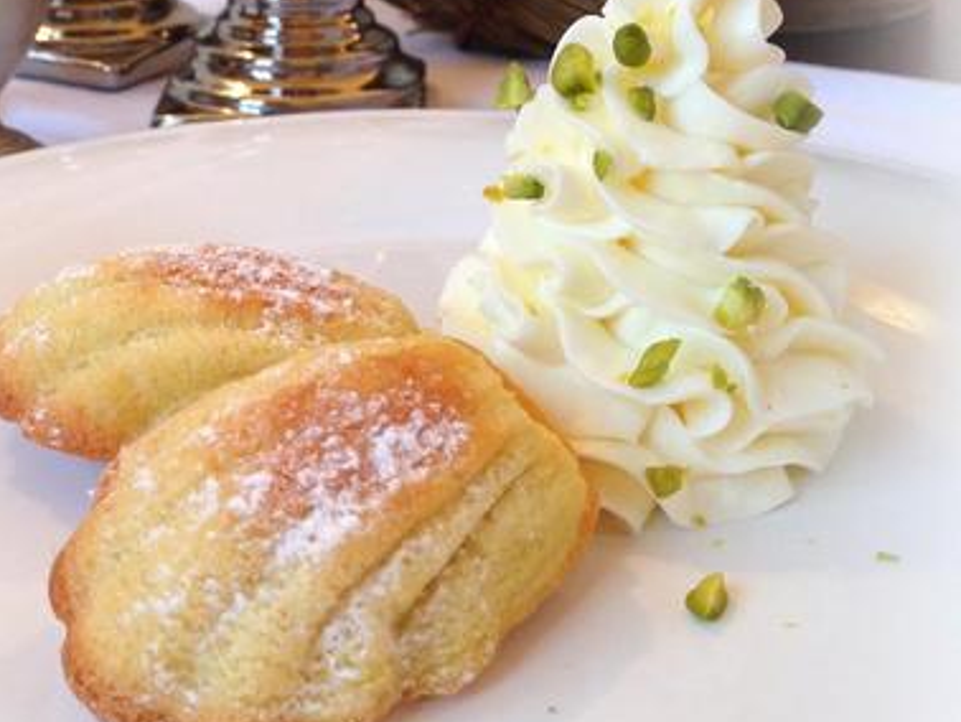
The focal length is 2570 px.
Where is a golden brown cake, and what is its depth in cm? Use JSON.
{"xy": [316, 547], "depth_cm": 29.6}
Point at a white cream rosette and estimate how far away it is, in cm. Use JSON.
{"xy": [672, 250], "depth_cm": 34.1}
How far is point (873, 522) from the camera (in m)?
0.329
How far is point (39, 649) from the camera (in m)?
0.305
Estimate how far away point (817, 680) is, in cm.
30.1
